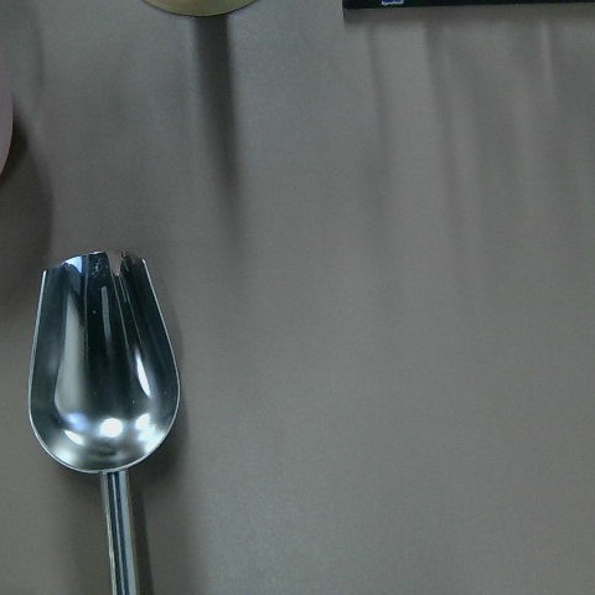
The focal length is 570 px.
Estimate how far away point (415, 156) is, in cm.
41.0
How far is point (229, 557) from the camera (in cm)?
40.2
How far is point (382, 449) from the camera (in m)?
0.404
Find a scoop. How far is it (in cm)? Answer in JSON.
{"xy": [103, 371], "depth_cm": 38.3}
